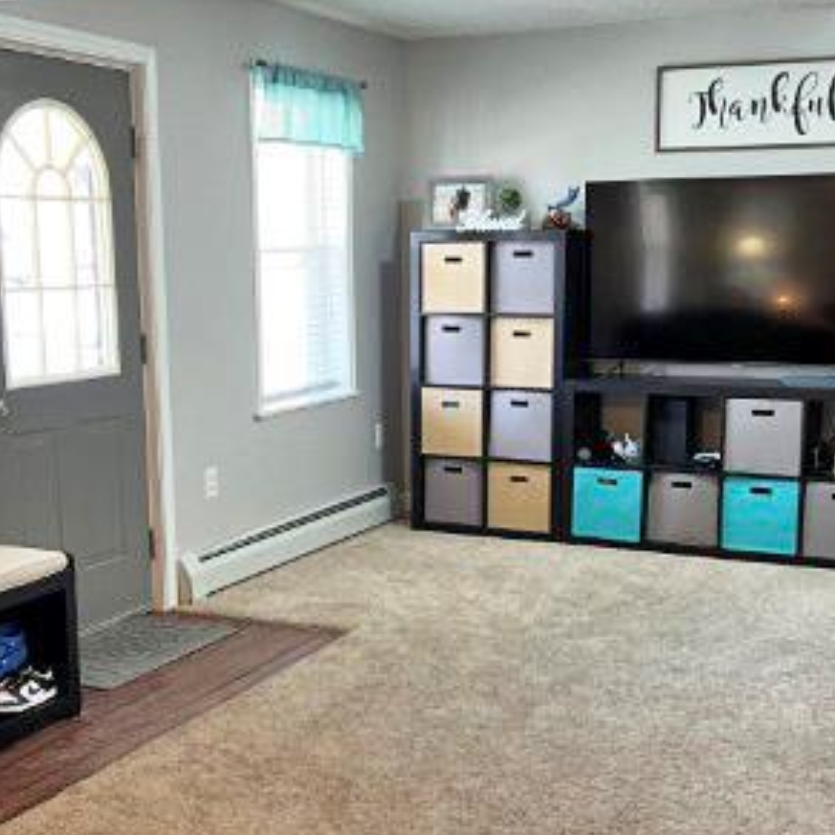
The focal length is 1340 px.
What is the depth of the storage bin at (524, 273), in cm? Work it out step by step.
Opposite edges: (524, 241), (524, 315)
Real size ≈ 34.3 cm
Size in pixels = 315 - 241 = 74 px
Depth = focal length × real size / size in pixels = 1340 × 34.3 / 74 = 621.1 cm
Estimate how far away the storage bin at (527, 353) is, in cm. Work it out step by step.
Opposite edges: (523, 317), (523, 389)
Real size ≈ 34.1 cm
Size in pixels = 389 - 317 = 72 px
Depth = focal length × real size / size in pixels = 1340 × 34.1 / 72 = 634.6 cm
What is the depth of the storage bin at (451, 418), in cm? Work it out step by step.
Opposite edges: (451, 389), (451, 458)
Real size ≈ 33.7 cm
Size in pixels = 458 - 389 = 69 px
Depth = focal length × real size / size in pixels = 1340 × 33.7 / 69 = 654.5 cm
